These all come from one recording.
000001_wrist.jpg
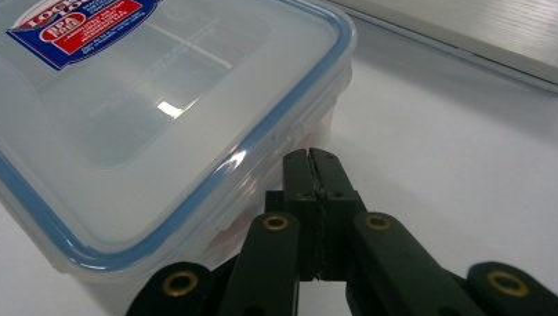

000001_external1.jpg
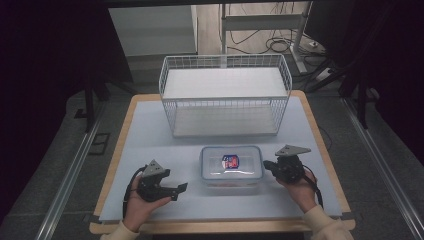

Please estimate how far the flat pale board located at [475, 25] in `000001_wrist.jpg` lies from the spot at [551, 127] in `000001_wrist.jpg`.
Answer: Estimated: 3 in.
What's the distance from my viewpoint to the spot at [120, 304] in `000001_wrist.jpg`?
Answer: Around 6 in.
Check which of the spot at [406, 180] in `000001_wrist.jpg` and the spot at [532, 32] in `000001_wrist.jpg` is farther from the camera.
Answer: The more distant is the spot at [532, 32] in `000001_wrist.jpg`.
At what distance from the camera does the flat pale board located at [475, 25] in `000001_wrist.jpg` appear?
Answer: It's 8 in away.
